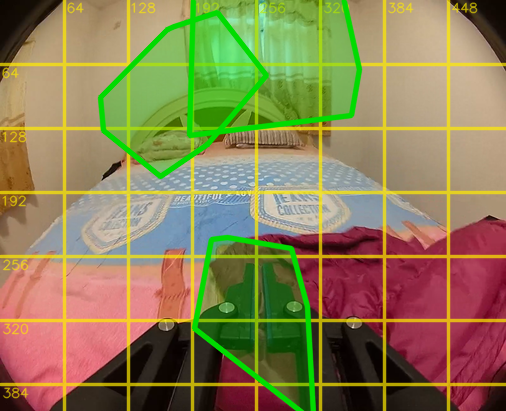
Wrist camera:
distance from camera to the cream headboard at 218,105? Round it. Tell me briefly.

Somewhere near 1.51 m.

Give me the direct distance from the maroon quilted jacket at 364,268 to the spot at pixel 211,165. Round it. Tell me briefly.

Somewhere around 0.93 m.

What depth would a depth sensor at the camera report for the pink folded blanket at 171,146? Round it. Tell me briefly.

About 1.23 m from the camera.

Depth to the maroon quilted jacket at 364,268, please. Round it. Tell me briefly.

About 0.33 m from the camera.

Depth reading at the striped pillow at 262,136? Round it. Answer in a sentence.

The striped pillow at 262,136 sits about 1.43 m away.

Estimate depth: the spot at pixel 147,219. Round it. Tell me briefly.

Roughly 0.52 m.

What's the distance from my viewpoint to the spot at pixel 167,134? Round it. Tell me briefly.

1.41 m from the camera.

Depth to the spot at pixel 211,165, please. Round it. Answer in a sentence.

I'd estimate 1.03 m.

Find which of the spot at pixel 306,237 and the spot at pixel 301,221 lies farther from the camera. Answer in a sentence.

I think the spot at pixel 301,221.

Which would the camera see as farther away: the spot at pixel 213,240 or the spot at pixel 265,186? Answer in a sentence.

The spot at pixel 265,186 is more distant.

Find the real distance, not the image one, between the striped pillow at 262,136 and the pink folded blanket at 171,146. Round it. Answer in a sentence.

My estimate is 0.70 m.

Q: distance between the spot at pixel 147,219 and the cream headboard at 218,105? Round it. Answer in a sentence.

My estimate is 1.42 m.

